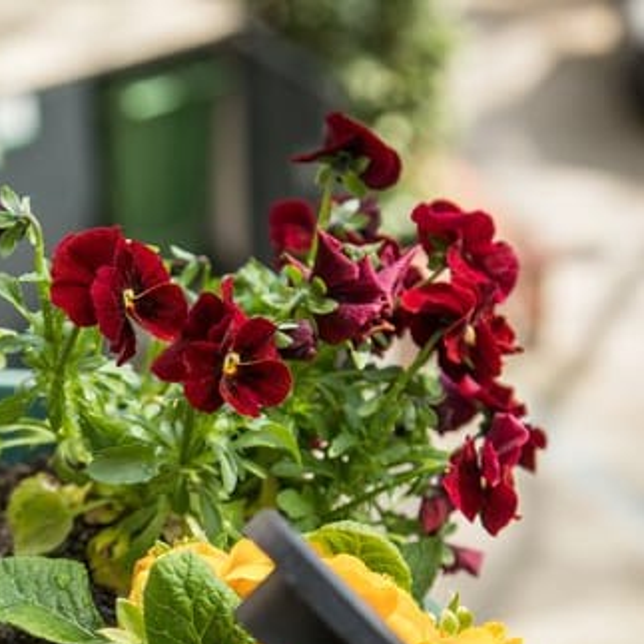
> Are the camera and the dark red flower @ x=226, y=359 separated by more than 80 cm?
Yes.
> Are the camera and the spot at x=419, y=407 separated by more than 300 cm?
No.
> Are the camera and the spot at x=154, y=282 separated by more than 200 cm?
No.
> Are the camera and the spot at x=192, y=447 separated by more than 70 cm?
Yes.
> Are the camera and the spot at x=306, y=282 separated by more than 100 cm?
Yes.
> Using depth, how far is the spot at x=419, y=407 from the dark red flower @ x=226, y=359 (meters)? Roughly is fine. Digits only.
0.18
